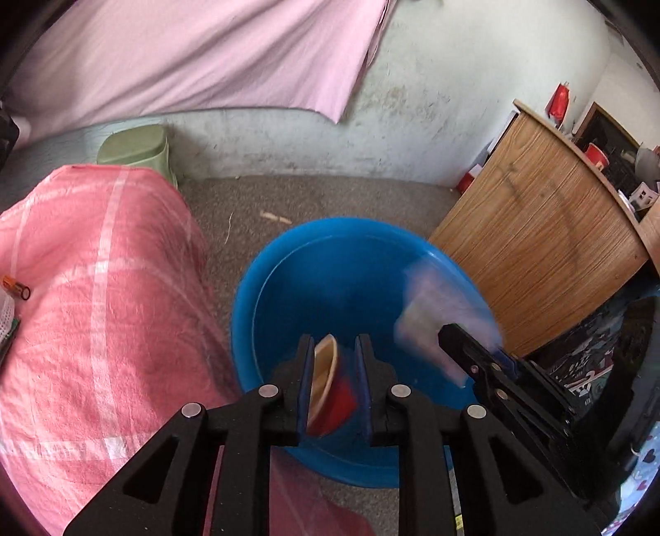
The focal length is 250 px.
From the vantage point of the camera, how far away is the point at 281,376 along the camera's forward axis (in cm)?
8.7

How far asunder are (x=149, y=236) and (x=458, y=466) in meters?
0.202

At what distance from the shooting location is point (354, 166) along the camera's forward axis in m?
1.197

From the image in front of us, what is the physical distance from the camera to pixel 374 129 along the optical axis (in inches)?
40.89

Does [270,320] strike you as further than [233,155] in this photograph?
No

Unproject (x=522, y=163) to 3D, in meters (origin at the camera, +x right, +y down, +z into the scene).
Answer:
(0.384, -0.229, 0.360)

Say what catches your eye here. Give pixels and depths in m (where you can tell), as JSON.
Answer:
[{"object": "green plastic stool", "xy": [135, 149], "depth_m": 0.477}, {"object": "blue plastic basin", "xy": [342, 264], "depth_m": 0.295}, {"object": "pink checked blanket", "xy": [103, 289]}, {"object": "red paper cup", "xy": [333, 393]}, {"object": "wooden cabinet", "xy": [536, 248], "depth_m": 0.378}, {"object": "pink sheet", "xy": [198, 53]}]

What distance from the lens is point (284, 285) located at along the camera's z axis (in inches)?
9.54

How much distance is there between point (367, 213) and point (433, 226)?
40.5 centimetres

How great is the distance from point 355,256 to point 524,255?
38.2 cm

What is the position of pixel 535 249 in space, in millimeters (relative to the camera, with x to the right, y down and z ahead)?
(405, -57, 379)

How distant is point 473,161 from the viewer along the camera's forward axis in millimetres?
1492

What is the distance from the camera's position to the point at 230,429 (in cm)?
5.8

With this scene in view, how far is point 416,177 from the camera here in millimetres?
1440

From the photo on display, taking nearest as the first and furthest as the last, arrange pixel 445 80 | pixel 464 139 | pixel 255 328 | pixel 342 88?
pixel 255 328 < pixel 342 88 < pixel 445 80 < pixel 464 139

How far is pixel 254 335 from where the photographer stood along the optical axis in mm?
177

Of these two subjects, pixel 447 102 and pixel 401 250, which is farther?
pixel 447 102

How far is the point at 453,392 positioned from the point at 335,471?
17.7 cm
